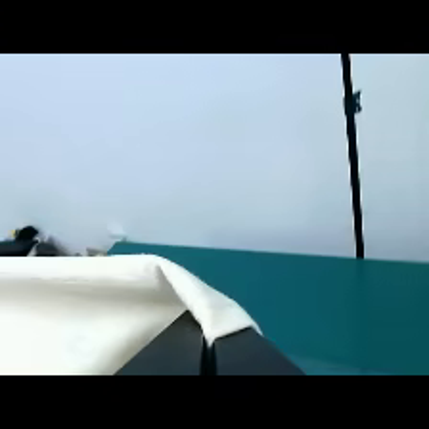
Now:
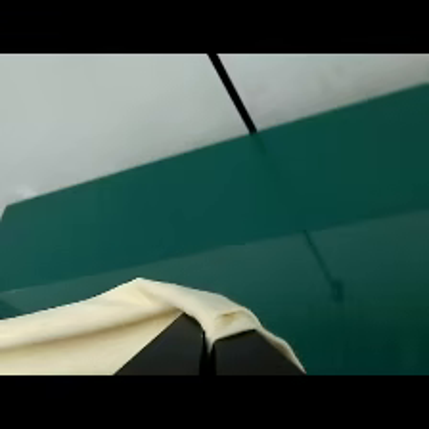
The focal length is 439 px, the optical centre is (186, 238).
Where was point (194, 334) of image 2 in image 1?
on the gripper
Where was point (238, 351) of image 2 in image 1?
on the gripper
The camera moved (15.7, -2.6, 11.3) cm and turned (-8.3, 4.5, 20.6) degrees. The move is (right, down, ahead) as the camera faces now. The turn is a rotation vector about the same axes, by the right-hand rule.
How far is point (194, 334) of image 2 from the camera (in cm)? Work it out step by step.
Match in image 1: it moves with the camera, so can't triangulate
Estimated depth ≈ 13.1 cm
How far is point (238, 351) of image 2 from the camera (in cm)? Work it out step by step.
Match in image 1: it moves with the camera, so can't triangulate
Estimated depth ≈ 11.8 cm
